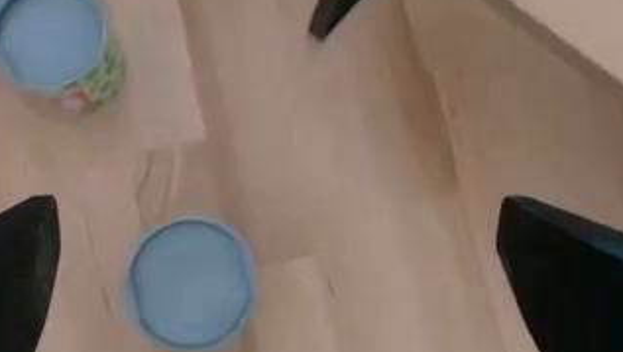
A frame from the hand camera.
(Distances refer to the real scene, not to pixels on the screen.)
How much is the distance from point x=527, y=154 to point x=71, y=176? 271 millimetres.
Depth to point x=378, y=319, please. 371 millimetres.
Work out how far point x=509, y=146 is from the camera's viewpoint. 397 millimetres.
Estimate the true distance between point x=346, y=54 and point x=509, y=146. 111 millimetres.
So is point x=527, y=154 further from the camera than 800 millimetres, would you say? No.
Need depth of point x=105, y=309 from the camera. 357 millimetres.
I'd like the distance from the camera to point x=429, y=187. 387 millimetres.
